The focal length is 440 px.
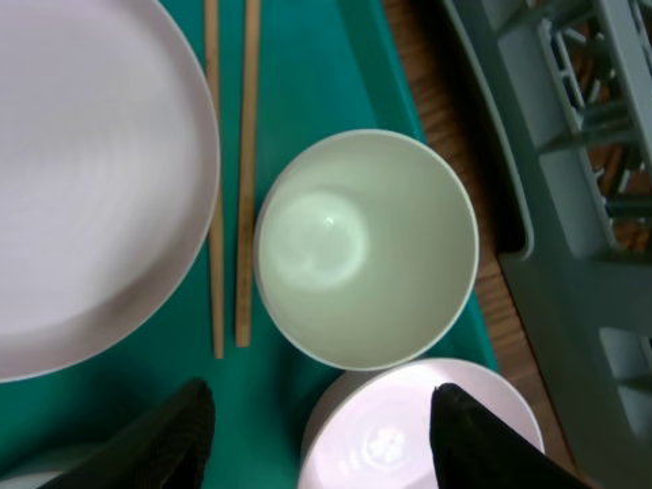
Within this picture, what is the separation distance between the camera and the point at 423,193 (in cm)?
15.7

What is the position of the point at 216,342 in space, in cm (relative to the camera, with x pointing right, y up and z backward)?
(-5.3, -4.7, -21.2)

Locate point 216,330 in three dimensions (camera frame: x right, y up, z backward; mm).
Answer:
(-52, -41, -211)

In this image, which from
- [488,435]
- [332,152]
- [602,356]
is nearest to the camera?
[488,435]

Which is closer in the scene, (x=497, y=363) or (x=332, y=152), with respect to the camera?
(x=332, y=152)

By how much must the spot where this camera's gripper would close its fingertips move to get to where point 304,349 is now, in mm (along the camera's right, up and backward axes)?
(-5, 2, -39)

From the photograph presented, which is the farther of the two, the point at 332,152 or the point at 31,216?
the point at 31,216

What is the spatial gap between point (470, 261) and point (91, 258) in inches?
6.42

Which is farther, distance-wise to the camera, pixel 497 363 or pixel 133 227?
pixel 497 363

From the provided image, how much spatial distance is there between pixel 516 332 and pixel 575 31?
16.7 centimetres

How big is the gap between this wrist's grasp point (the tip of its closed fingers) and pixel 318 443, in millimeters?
110

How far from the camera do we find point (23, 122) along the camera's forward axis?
0.625ft

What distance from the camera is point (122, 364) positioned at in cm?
20.7

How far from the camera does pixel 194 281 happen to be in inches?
8.32

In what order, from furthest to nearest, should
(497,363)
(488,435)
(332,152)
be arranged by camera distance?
(497,363), (332,152), (488,435)

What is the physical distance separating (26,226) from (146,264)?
0.053m

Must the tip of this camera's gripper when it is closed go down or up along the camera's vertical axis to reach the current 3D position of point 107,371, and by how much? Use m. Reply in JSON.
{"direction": "down", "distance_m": 0.026}

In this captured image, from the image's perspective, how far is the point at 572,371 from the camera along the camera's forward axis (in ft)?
0.772

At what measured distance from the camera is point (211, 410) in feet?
0.322

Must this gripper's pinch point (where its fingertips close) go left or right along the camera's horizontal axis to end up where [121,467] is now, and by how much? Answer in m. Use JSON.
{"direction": "left", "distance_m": 0.026}

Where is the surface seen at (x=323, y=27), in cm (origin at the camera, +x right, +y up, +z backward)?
(-0.1, 10.7, -21.8)

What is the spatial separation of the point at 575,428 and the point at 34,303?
294 mm

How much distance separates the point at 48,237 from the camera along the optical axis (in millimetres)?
195

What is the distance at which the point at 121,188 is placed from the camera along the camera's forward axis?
0.656 feet

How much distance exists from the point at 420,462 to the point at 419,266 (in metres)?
0.128

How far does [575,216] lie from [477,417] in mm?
151

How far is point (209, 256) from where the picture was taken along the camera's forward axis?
0.210 metres
